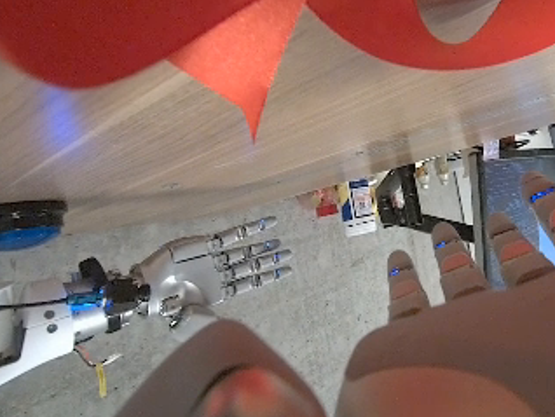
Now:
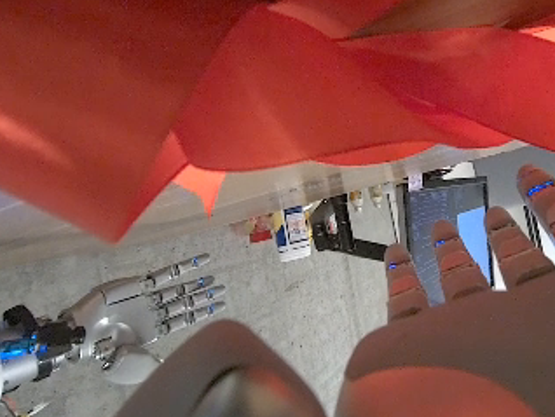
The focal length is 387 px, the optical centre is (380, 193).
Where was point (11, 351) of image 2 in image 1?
[80, 304]
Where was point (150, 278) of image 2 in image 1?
[218, 238]
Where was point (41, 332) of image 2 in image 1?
[108, 287]
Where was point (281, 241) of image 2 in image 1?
[347, 216]
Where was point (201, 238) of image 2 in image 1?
[270, 210]
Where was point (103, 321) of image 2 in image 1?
[170, 280]
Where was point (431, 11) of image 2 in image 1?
out of view
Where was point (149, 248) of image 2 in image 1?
[222, 218]
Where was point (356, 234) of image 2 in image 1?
[424, 209]
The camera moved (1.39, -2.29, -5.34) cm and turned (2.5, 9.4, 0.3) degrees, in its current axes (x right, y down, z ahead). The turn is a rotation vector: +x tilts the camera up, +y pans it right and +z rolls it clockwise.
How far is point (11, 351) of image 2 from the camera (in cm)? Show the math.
Same point in image 1: (80, 304)
Lens distortion: small, but non-square pixels can throw off triangulation
Depth by eye ≈ 38.1 cm
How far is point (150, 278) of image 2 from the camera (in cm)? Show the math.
Same point in image 1: (218, 238)
Lens distortion: small, but non-square pixels can throw off triangulation
Depth by eye ≈ 53.8 cm
